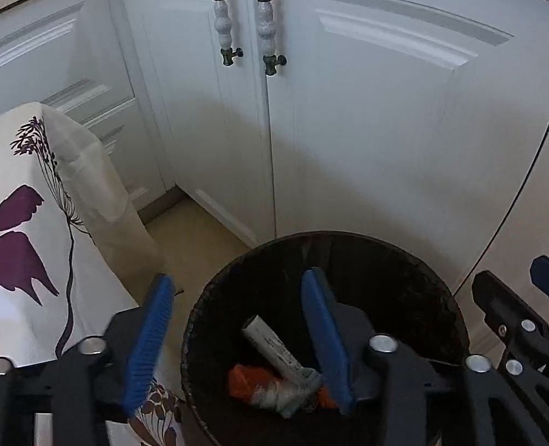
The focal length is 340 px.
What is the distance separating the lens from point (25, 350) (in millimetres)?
111

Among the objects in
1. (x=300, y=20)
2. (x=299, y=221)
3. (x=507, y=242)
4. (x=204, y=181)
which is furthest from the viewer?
(x=204, y=181)

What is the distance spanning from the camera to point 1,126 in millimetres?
257

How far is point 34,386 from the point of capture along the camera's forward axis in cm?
6.2

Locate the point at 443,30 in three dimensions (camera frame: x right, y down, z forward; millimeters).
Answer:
(151, -159, 226)

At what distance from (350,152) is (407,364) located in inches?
13.90

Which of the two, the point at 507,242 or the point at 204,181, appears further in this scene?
the point at 204,181

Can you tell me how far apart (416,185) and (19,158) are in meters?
0.394

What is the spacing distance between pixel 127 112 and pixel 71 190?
0.425m

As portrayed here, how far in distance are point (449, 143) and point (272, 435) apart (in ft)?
1.188

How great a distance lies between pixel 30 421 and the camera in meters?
0.060

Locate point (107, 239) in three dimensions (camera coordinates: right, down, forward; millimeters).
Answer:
(-244, 28, 451)

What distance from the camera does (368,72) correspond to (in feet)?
1.020

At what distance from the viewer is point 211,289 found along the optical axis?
1.091ft

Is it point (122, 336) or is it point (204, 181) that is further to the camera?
point (204, 181)

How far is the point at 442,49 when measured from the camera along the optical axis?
0.784ft

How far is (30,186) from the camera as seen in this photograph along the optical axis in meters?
0.189

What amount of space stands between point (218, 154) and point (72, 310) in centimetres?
50.7

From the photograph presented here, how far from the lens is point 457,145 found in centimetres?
28.7

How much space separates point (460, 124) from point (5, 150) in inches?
16.46

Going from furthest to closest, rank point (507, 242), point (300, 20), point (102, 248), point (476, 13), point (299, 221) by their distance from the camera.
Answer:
point (299, 221) → point (102, 248) → point (300, 20) → point (507, 242) → point (476, 13)

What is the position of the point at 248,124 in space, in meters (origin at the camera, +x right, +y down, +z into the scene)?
(-0.039, -0.155, 0.513)

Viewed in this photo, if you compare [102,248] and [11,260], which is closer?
[11,260]
